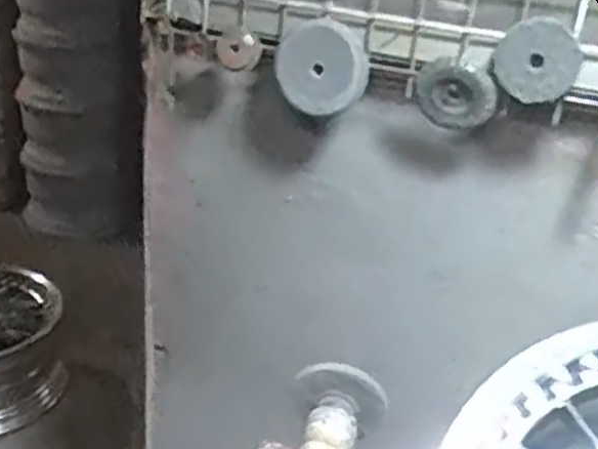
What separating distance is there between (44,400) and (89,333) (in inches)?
8.53

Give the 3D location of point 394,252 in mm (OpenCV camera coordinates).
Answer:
(124, 37, 1056)

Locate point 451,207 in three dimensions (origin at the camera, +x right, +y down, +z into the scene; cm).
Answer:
(18.8, -2.1, 101.0)

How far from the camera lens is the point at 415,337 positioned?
106.2cm

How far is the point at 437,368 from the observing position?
3.448ft

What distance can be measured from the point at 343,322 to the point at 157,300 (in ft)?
0.885

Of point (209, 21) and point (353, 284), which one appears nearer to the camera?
point (209, 21)

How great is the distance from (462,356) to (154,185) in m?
0.468

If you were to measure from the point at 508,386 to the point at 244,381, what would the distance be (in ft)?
1.694

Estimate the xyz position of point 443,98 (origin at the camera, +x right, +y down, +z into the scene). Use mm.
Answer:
(155, -135, 879)

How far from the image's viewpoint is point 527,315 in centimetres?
99.8

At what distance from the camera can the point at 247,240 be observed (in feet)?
3.573

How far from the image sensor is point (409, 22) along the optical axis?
86.7 cm

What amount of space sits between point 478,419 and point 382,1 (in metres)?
0.441

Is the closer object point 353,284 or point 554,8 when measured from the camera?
point 554,8

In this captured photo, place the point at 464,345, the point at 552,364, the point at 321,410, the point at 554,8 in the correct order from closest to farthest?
the point at 552,364 < the point at 554,8 < the point at 321,410 < the point at 464,345

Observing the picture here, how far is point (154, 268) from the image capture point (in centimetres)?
112.9

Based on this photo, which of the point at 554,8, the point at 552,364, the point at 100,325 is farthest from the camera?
the point at 100,325

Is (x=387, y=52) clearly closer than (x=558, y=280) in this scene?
Yes

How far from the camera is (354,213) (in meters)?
1.053

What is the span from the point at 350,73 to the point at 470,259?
0.293 metres

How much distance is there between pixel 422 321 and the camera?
1.054 metres

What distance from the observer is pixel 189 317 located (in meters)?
1.157
